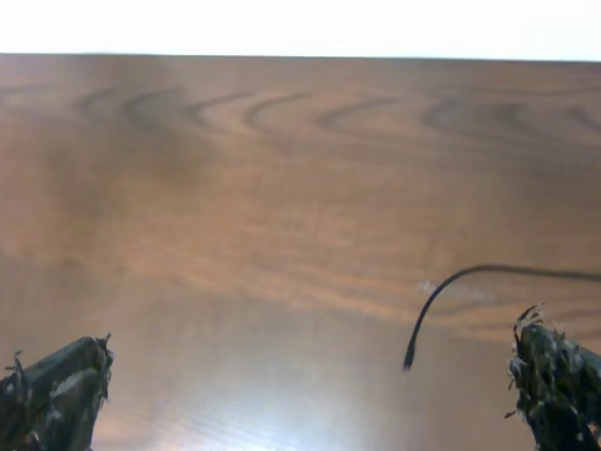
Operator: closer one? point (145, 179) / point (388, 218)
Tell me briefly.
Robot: Point (388, 218), by the look of it.
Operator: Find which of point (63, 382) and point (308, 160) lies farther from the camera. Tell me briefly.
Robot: Probably point (308, 160).
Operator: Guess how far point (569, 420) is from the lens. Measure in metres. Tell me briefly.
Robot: I'd estimate 0.072 meters.
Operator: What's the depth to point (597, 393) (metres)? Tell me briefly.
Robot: About 0.065 meters.
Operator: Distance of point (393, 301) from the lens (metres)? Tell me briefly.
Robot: It's about 0.457 meters away.
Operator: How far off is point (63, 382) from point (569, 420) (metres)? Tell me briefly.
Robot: Just about 0.098 meters.
